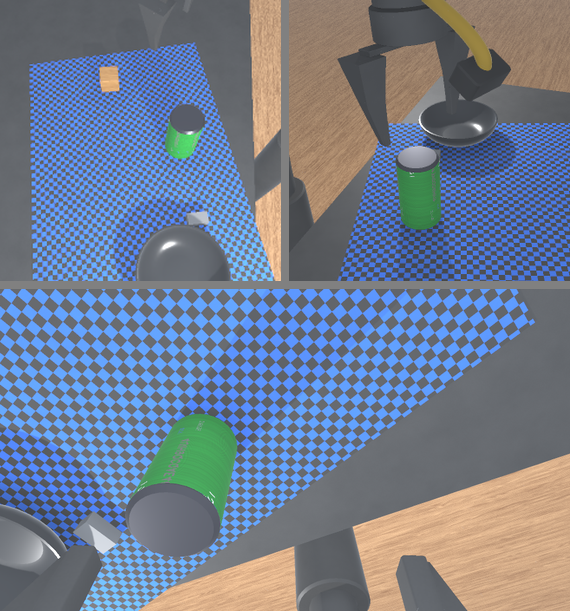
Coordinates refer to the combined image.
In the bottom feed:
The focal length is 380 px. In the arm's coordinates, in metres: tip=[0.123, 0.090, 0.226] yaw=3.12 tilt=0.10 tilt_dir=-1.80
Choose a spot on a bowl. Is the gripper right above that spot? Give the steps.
Bowl: at (24, 551)
Where the gripper would land: (270, 355)
Error right in the image ~ -0.280 m
Error up in the image ~ -0.231 m
Image right, in the arm's axes = (cos(yaw), sin(yaw)) = (cos(3.12), sin(3.12)) = (-1.000, 0.022)
Image up, in the arm's axes = (-sin(yaw), cos(yaw)) = (-0.022, -1.000)
Move = error right * image right + error up * image up = -0.280 * (-1.000, 0.022) + (-0.231) * (-0.022, -1.000) = (0.285, 0.225) m
New position = tip + move = (0.123, 0.090) + (0.285, 0.225) = (0.408, 0.315) m
Length of the move = sqrt(0.285**2 + 0.225**2) = 0.363 m
Lined up (within 0.02 m)? 0.363 >= 0.02, so no
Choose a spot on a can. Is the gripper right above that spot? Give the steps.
Can: at (185, 488)
Where the gripper would land: (270, 355)
Error right in the image ~ -0.053 m
Error up in the image ~ -0.058 m
Image right, in the arm's axes = (cos(yaw), sin(yaw)) = (cos(3.12), sin(3.12)) = (-1.000, 0.022)
Image up, in the arm's axes = (-sin(yaw), cos(yaw)) = (-0.022, -1.000)
Move = error right * image right + error up * image up = -0.053 * (-1.000, 0.022) + (-0.058) * (-0.022, -1.000) = (0.054, 0.057) m
New position = tip + move = (0.123, 0.090) + (0.054, 0.057) = (0.177, 0.147) m
Length of the move = sqrt(0.054**2 + 0.057**2) = 0.079 m
Lined up (within 0.02 m)? 0.079 >= 0.02, so no
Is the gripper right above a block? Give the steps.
Block: at (97, 532)
Where the gripper would land: (270, 355)
Error right in the image ~ -0.181 m
Error up in the image ~ -0.189 m
Image right, in the arm's axes = (cos(yaw), sin(yaw)) = (cos(3.12), sin(3.12)) = (-1.000, 0.022)
Image up, in the arm's axes = (-sin(yaw), cos(yaw)) = (-0.022, -1.000)
Move = error right * image right + error up * image up = -0.181 * (-1.000, 0.022) + (-0.189) * (-0.022, -1.000) = (0.185, 0.185) m
New position = tip + move = (0.123, 0.090) + (0.185, 0.185) = (0.308, 0.275) m
Length of the move = sqrt(0.185**2 + 0.185**2) = 0.262 m
Lined up (within 0.02 m)? 0.262 >= 0.02, so no
